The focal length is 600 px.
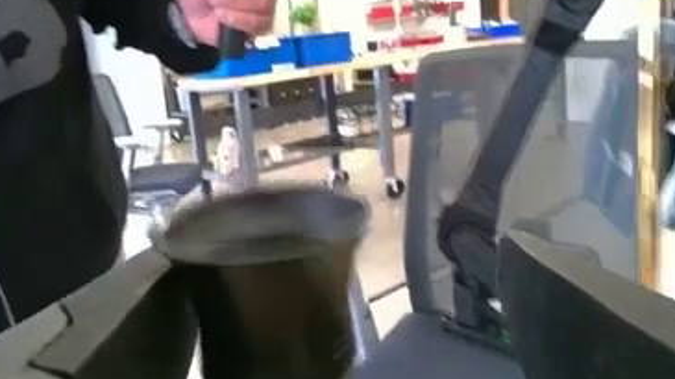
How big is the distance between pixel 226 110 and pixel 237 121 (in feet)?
1.12

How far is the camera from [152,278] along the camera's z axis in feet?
0.27

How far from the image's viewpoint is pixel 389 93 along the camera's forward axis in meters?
4.28

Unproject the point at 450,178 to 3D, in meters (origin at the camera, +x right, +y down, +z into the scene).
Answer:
(0.236, -0.025, 1.287)

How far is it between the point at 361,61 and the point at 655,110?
12.041 ft

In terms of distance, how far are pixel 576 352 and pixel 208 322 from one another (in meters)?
0.05

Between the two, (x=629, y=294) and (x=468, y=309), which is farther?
(x=468, y=309)

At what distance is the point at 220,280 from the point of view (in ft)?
0.28

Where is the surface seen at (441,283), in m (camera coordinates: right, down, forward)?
(0.224, 0.204, 1.345)

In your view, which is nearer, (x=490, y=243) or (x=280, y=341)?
(x=280, y=341)

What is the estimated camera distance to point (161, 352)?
0.08 metres

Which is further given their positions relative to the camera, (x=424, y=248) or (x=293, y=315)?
(x=424, y=248)

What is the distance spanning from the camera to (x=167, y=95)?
3.72 m

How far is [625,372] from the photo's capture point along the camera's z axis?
0.248ft

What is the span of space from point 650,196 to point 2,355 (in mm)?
183

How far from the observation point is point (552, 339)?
0.09m

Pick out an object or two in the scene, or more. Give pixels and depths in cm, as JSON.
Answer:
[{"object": "black holder", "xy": [269, 309], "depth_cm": 8.7}]

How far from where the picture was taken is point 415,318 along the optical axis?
1.32 meters
